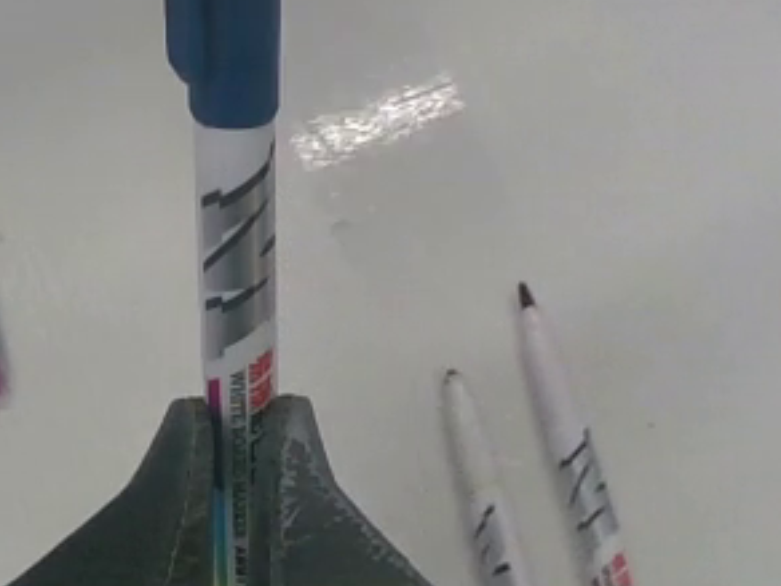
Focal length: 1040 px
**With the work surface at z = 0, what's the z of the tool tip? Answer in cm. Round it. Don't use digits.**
Ten centimetres.

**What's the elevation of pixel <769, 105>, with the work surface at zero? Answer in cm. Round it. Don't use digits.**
Zero centimetres.

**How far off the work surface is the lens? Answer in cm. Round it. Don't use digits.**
Twenty-five centimetres.

